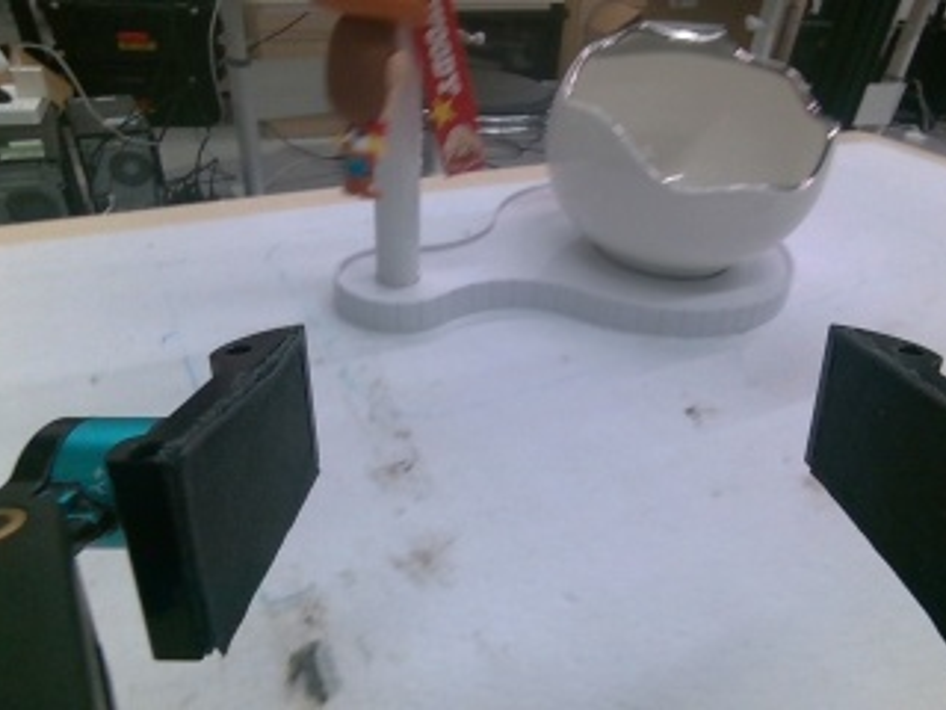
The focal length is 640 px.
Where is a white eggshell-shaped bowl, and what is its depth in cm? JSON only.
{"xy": [684, 158], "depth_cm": 37.0}
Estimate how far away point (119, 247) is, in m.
0.331
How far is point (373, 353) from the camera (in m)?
0.270
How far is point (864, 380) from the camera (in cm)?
9.0
